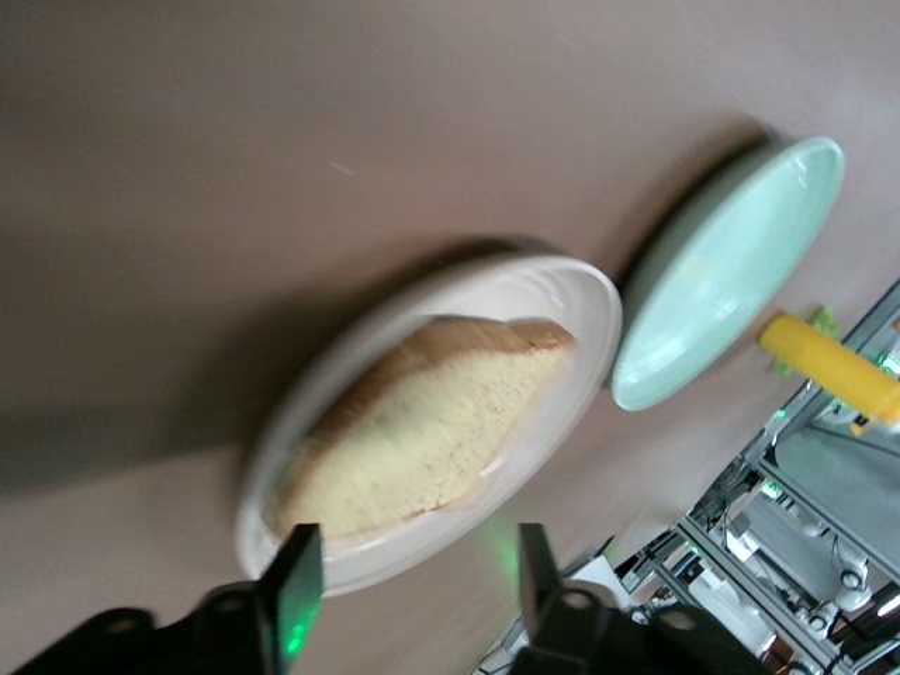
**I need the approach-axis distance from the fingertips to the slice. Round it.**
Approx. 0.03 meters.

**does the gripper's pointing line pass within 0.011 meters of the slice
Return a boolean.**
False

